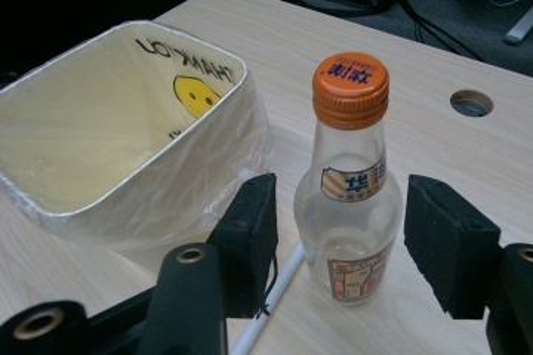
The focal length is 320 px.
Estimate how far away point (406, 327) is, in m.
0.252
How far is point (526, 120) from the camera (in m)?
0.367
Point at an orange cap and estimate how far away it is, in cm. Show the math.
Pixel: (350, 82)
Edge pixels: (350, 52), (350, 129)
Size in pixels = 129 - 52 = 77 px
Real size ≈ 2.9 cm
Distance from the camera = focal length · real size / size in pixels = 320 · 2.9 / 77 = 12.1 cm
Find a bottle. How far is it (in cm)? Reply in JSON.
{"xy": [347, 195], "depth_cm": 14.6}
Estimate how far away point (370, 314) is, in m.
0.260
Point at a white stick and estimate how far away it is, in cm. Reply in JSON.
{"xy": [247, 339], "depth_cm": 25.3}
